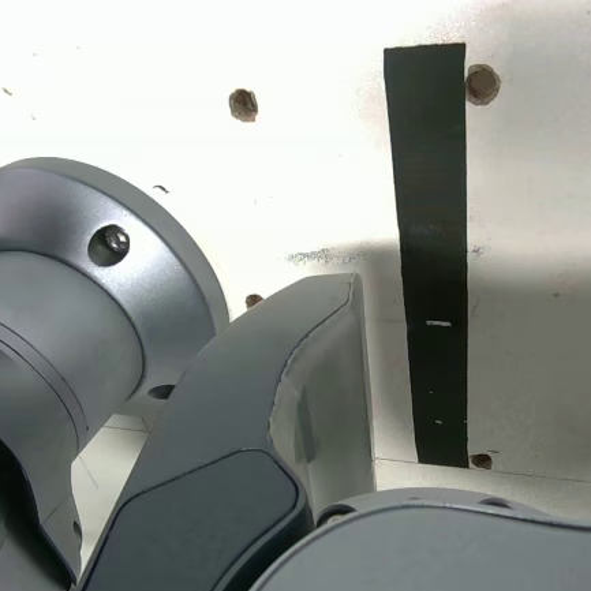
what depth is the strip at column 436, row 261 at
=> About 6.3in
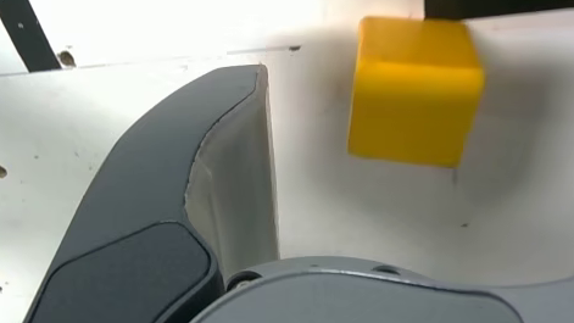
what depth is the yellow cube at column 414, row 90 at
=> About 5.9in
